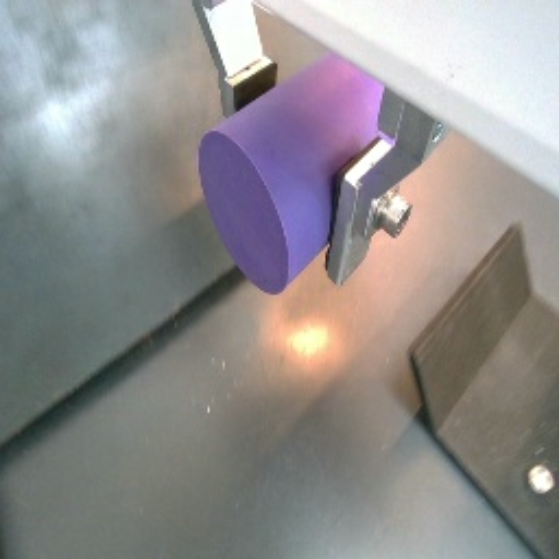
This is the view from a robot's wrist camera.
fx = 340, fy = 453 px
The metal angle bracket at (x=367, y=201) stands 14 cm high.
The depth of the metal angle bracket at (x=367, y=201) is 11 cm.
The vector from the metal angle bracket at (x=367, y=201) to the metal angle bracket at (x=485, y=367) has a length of 15 cm.
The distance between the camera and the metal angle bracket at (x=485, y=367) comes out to 21 cm.
